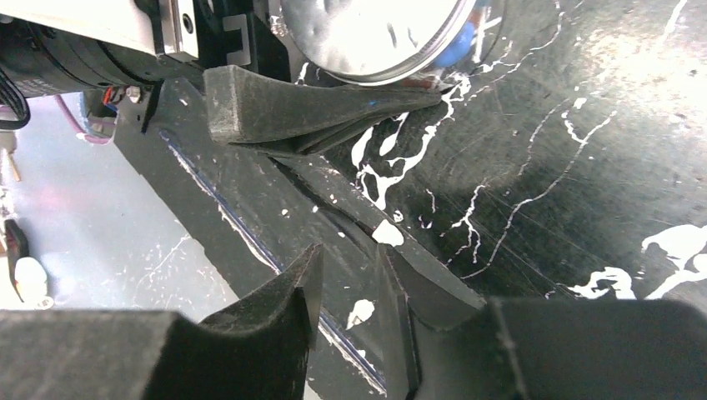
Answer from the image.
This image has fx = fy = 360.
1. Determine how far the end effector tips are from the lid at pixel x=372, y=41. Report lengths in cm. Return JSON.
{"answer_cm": 8.2}
